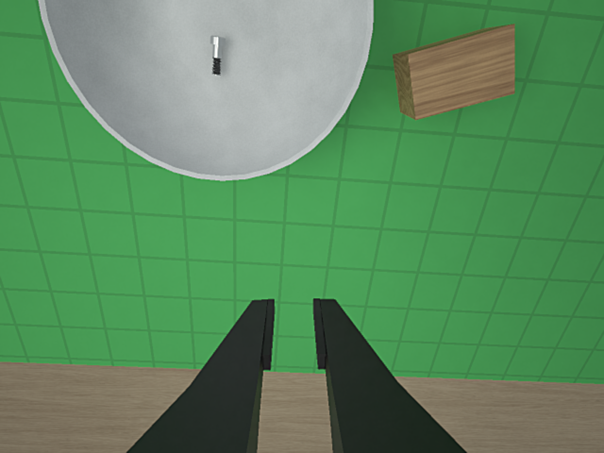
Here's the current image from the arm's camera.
Question: is the camera less than 410 mm away from the block at 456,72
Answer: yes

Question: What's farther from the viewpoint: the bowl at 197,109 or pixel 549,441?
Answer: pixel 549,441

Question: Compute the depth of the bolt at 217,53 in camera coordinates. (Unit: millimeters) Just the number.
Answer: 217

Question: Distance between the bowl at 197,109 and the bolt at 217,53 please
(Unit: millimeters) Just the number.
Answer: 38

Question: Find the distance between pixel 599,292 and the camera. (Unit: millimeters) Just the number.
Answer: 319

Question: What's the distance to pixel 527,2 from the camera position in millimeters? Just the number.
Answer: 219

Question: In terms of depth, which comes first from the camera: pixel 596,343 or pixel 207,230?
Answer: pixel 207,230

Question: Please compute the straight-line distance between the block at 456,72 and pixel 364,178. (Unit: millimeters) Just the number.
Answer: 93

